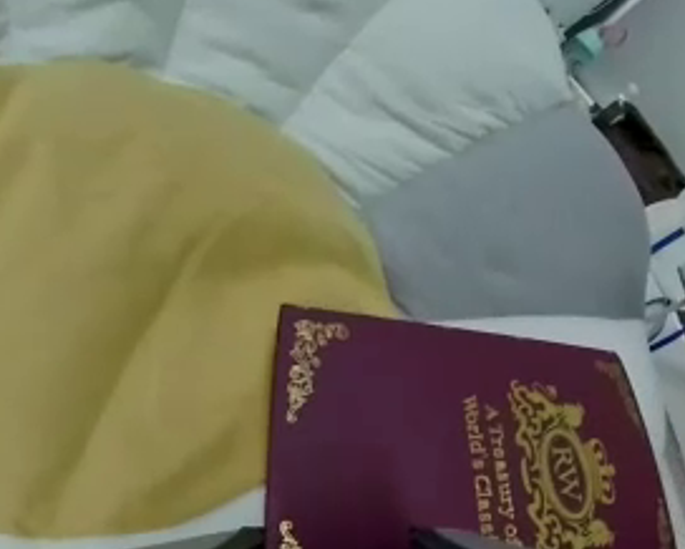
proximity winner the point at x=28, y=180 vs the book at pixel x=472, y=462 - The book at pixel x=472, y=462
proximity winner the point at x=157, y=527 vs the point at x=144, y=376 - The point at x=157, y=527
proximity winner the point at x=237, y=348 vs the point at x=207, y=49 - The point at x=237, y=348
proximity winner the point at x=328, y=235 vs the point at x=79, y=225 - The point at x=79, y=225
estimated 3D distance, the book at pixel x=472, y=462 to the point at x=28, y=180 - 26.5 centimeters
